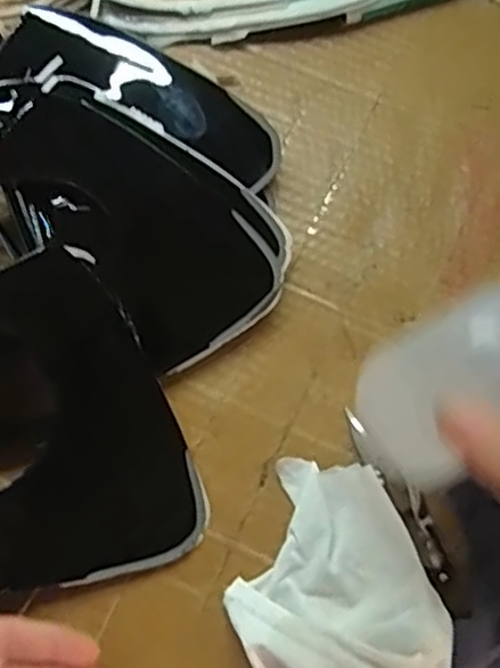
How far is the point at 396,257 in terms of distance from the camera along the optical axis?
431mm

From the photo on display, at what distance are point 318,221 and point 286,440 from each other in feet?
0.441

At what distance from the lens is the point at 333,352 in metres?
0.423

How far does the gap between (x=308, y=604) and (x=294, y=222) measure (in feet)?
0.710

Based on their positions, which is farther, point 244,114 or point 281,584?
point 244,114

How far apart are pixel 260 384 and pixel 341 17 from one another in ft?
0.819

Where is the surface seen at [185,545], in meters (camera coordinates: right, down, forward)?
(-0.036, 0.115, 0.395)

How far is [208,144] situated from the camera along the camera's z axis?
42.1 centimetres

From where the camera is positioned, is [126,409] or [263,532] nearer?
[263,532]

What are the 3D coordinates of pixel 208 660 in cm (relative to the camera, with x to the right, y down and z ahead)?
(-2.2, 17.1, 38.5)

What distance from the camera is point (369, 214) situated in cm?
43.7

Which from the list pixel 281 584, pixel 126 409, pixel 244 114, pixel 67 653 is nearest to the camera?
pixel 67 653

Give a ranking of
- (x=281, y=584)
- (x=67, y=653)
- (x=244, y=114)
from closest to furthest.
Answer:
(x=67, y=653), (x=281, y=584), (x=244, y=114)

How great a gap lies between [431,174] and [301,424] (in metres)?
0.179

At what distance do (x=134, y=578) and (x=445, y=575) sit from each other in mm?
167

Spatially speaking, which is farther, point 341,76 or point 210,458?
point 341,76

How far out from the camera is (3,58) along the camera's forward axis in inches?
16.47

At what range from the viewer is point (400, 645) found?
37.3cm

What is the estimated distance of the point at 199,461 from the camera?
0.407m

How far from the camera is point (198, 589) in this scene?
1.287 ft

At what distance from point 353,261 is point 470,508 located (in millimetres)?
156

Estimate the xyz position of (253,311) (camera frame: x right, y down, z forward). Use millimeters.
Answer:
(2, -13, 409)

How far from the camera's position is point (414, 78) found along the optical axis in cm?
46.5
